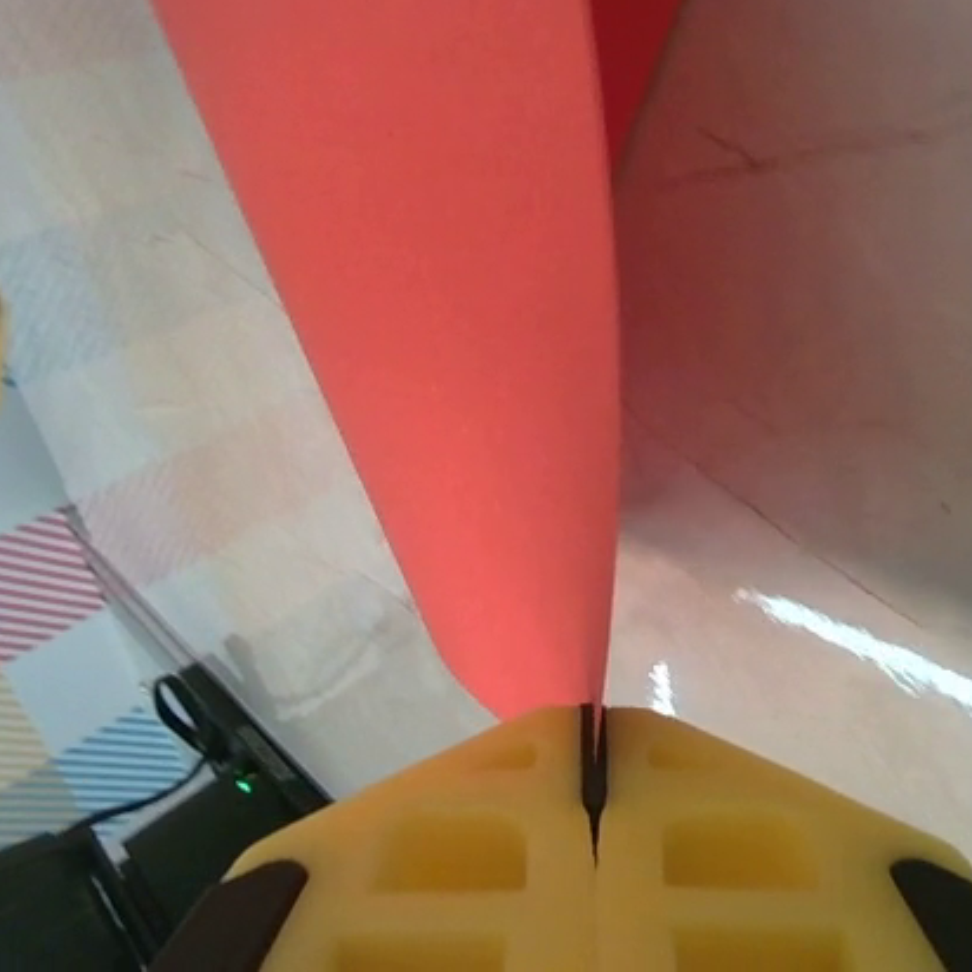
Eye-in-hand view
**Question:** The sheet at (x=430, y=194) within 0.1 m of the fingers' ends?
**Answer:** Yep

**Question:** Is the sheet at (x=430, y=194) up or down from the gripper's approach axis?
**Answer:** Up

